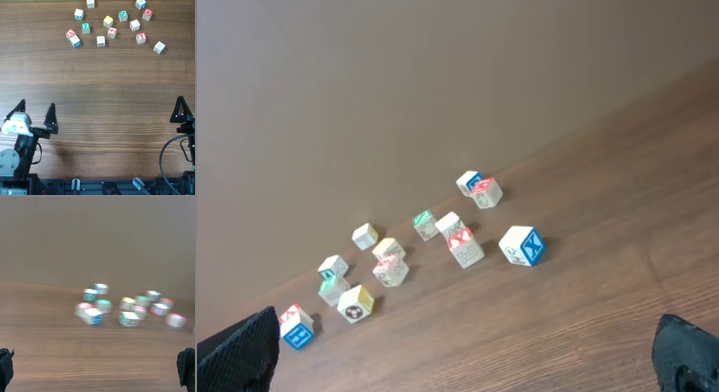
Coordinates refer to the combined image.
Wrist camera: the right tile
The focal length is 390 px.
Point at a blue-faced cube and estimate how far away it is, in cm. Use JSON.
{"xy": [523, 244], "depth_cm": 39.0}
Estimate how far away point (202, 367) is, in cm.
6.8
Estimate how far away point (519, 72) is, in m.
0.567
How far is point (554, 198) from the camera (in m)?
0.480
